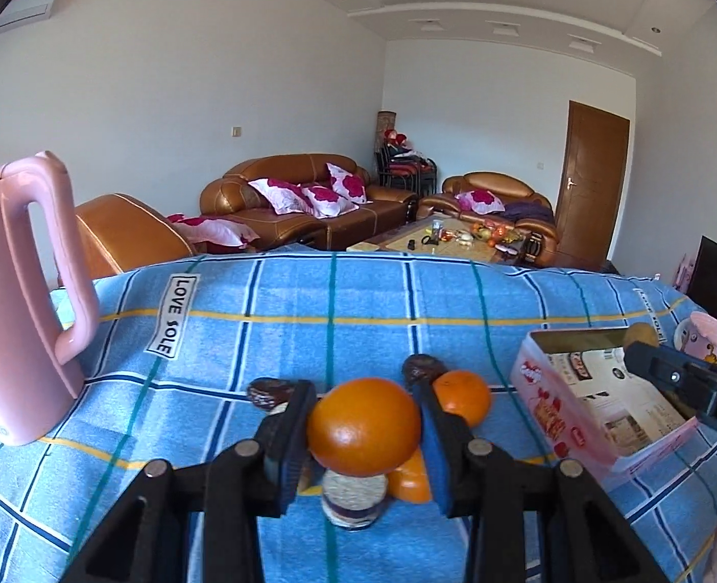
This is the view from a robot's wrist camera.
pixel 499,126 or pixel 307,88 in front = pixel 307,88
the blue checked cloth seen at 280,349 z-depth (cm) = 26
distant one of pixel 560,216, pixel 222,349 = pixel 560,216
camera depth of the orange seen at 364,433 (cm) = 9
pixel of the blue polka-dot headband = No blue polka-dot headband visible.
